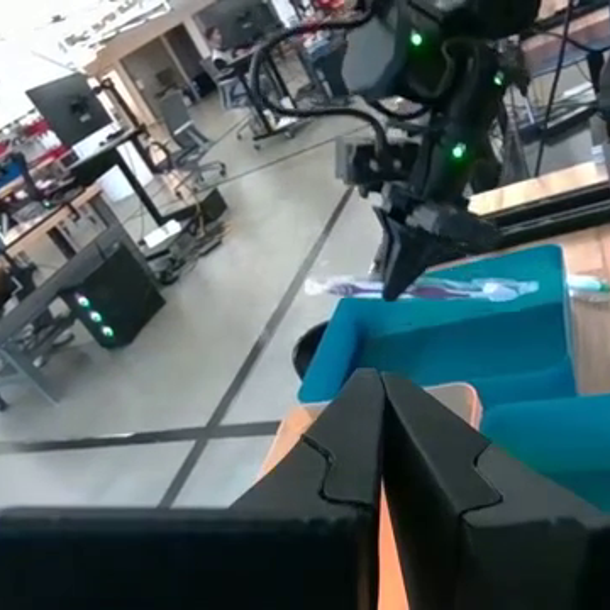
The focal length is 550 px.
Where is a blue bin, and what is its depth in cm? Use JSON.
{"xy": [497, 346], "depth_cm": 56.7}
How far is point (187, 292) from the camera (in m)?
3.919
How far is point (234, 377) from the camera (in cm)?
263.6
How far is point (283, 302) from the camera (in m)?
3.039
